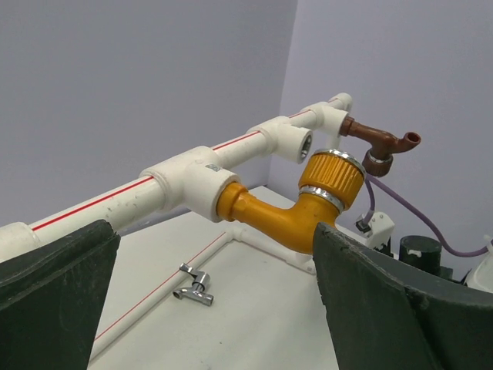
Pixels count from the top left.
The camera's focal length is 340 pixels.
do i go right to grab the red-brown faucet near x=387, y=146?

yes

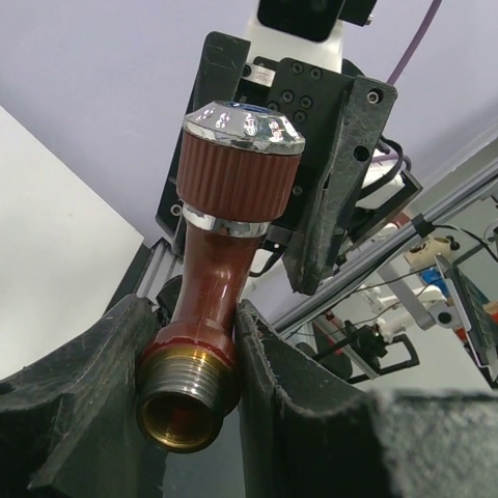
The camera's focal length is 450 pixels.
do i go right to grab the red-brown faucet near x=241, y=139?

yes

